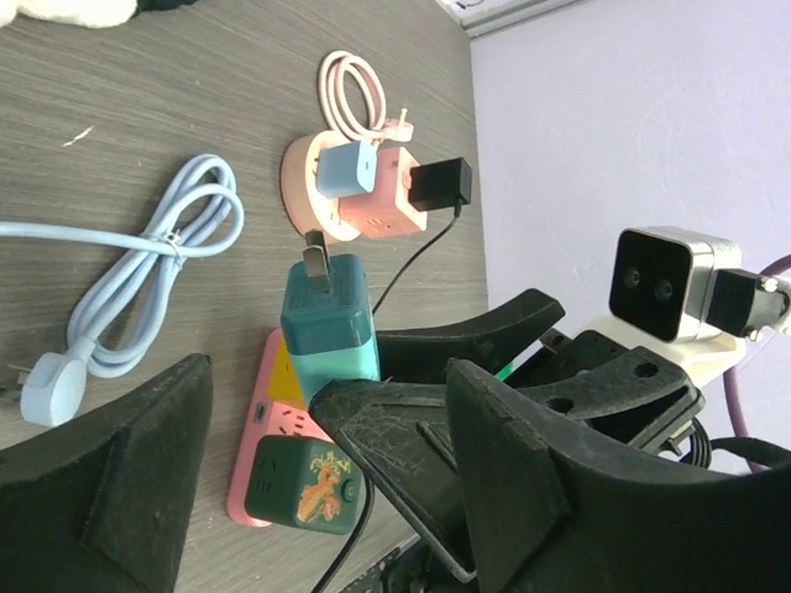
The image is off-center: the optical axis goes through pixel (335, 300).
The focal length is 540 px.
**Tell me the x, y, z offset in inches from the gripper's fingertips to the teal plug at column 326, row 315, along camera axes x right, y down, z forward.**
[0.0, -0.5, 0.4]

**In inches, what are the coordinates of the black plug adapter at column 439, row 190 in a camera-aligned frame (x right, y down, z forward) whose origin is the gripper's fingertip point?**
[3.6, -4.4, 12.1]

